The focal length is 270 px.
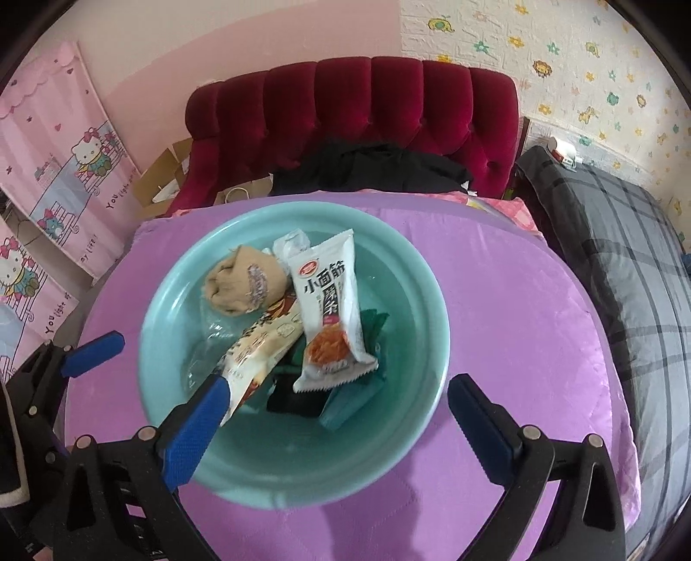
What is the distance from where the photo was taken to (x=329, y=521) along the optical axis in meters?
0.186

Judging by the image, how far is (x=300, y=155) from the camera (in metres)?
0.839

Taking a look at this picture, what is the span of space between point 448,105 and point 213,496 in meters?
1.072

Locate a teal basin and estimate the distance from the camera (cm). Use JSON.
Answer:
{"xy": [415, 276], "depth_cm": 20.5}

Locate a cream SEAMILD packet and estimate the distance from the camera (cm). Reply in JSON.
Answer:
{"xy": [259, 350], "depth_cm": 21.4}

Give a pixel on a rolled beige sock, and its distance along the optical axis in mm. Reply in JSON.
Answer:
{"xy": [242, 281], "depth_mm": 215}

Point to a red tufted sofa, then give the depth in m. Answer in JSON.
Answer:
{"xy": [363, 99], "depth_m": 0.682}

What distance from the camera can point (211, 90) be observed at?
0.673 m

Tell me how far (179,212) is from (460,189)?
794 mm

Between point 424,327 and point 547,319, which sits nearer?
point 424,327

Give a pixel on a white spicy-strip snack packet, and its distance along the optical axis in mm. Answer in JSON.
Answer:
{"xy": [331, 311], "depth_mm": 211}

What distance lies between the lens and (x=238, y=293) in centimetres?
21.6

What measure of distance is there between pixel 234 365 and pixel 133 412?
21.9 cm

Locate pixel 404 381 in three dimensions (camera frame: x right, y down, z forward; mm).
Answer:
(48, 62, 190)

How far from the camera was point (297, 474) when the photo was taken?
158mm

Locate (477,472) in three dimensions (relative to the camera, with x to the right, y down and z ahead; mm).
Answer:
(129, 165, 188)

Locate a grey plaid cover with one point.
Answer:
[626,242]

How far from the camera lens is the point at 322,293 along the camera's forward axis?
228mm

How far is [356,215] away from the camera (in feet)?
0.780

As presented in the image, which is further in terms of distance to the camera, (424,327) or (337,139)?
(337,139)

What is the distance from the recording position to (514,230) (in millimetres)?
316

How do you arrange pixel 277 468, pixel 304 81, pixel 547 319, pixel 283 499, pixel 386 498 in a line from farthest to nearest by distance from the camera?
pixel 304 81, pixel 547 319, pixel 386 498, pixel 277 468, pixel 283 499

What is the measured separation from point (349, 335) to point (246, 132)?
3.024 ft
